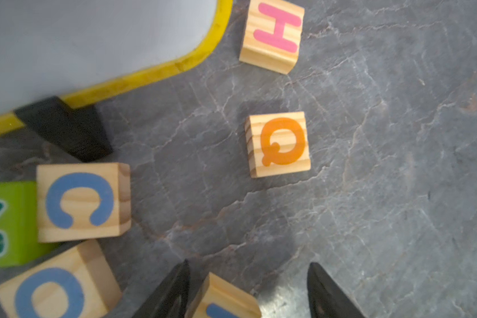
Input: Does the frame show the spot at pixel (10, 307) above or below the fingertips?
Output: The spot at pixel (10, 307) appears below the fingertips in the frame.
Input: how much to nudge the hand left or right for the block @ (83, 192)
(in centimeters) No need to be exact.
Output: Something like 7cm to the left.
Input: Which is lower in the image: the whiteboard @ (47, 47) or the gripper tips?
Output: The gripper tips are lower in the image.
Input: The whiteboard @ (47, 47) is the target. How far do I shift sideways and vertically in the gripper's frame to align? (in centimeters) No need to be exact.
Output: Shift 6cm to the left and 9cm up.
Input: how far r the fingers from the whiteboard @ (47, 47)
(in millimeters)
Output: The gap is 111mm.
